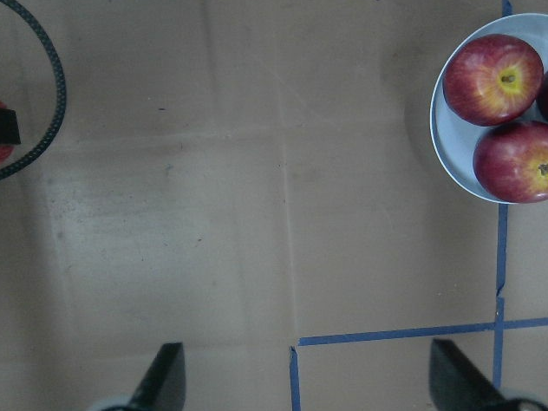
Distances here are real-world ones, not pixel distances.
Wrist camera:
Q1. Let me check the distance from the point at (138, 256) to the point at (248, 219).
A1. About 126 millimetres, straight-line.

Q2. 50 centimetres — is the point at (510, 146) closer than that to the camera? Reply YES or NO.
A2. YES

